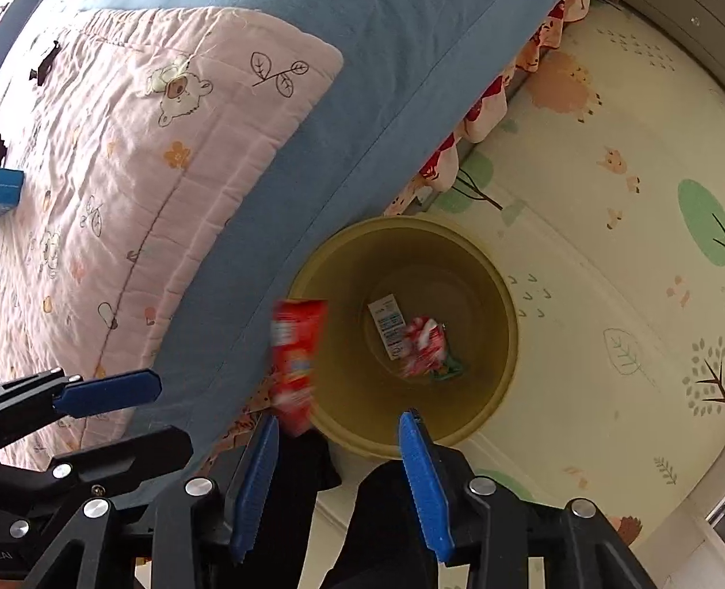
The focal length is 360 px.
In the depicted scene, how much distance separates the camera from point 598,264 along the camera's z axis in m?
0.549

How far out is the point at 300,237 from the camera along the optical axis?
0.338 m

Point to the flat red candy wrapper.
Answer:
[296, 363]

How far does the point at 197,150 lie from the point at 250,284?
0.512 ft

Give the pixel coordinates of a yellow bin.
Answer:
(502, 349)

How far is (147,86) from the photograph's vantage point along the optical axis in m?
0.180

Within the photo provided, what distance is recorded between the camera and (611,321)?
1.765 feet

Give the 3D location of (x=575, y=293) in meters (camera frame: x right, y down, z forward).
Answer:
(0.390, -0.011, 0.564)

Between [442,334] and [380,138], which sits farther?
[442,334]

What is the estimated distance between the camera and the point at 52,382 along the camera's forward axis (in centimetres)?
12.3

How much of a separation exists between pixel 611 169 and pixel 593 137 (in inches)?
2.83

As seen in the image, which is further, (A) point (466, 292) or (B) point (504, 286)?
(A) point (466, 292)

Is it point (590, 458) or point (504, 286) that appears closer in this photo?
point (504, 286)

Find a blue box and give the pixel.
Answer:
(1, 191)

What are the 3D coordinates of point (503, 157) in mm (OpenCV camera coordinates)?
(272, -268, 607)

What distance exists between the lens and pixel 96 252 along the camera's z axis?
0.202 m

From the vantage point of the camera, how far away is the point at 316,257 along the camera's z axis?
0.408 metres

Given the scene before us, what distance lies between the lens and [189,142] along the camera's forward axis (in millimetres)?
186

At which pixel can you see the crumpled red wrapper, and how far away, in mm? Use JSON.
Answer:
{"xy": [424, 349], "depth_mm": 607}

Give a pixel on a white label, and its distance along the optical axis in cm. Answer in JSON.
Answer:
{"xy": [386, 320], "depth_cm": 63.2}

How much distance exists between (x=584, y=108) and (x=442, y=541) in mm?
795

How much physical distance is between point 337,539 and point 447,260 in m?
0.668
